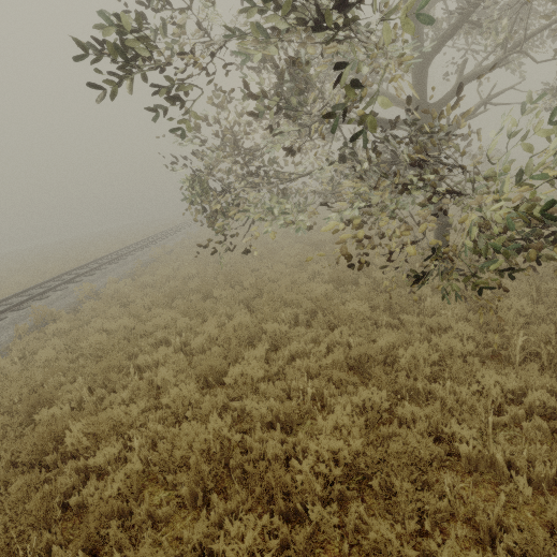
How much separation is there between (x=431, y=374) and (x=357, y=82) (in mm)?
4446

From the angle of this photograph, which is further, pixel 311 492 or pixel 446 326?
pixel 446 326

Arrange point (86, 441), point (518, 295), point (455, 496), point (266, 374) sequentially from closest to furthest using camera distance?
point (455, 496), point (86, 441), point (266, 374), point (518, 295)

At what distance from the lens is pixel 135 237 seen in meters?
34.2

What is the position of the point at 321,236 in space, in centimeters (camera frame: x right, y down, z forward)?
(202, -198, 1625)

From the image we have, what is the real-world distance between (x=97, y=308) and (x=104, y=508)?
8.62m

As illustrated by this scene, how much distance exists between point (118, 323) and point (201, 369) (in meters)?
4.10

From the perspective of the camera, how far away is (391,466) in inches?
155

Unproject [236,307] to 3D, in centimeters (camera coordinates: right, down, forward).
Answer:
(-118, 81, 962)

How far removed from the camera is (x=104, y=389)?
23.5 ft

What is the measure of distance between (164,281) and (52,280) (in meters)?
6.92

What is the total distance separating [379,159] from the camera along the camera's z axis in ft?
17.2

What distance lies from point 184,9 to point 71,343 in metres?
8.56

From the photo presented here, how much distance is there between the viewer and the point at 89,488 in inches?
176

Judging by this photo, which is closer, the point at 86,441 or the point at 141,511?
the point at 141,511

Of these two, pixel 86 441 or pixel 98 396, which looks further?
pixel 98 396

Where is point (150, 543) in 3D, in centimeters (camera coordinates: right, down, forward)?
(-141, 292, 382)

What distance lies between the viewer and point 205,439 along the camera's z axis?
4882 millimetres

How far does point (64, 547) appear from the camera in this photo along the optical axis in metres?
3.90

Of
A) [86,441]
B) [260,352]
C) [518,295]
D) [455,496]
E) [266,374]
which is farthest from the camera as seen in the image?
[518,295]

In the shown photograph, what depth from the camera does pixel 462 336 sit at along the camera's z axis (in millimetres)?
6241
